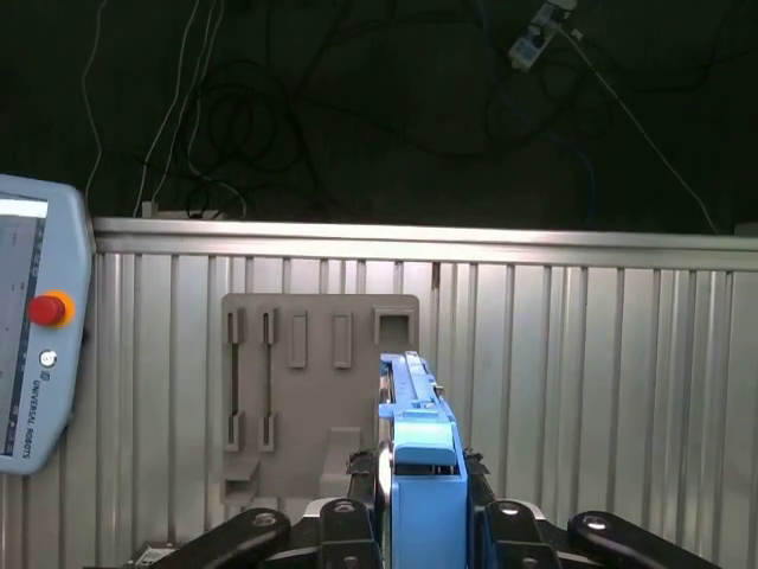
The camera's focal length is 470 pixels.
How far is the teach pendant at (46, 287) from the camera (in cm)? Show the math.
Real size ≈ 28.0 cm
Edges: (46, 181), (46, 460)
Size in the image = 460 - 181 = 279 px
Depth = focal length · real size / size in the image = 470 · 28.0 / 279 = 47.2 cm
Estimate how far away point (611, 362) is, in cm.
50.2
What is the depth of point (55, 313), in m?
0.442
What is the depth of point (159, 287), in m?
0.497
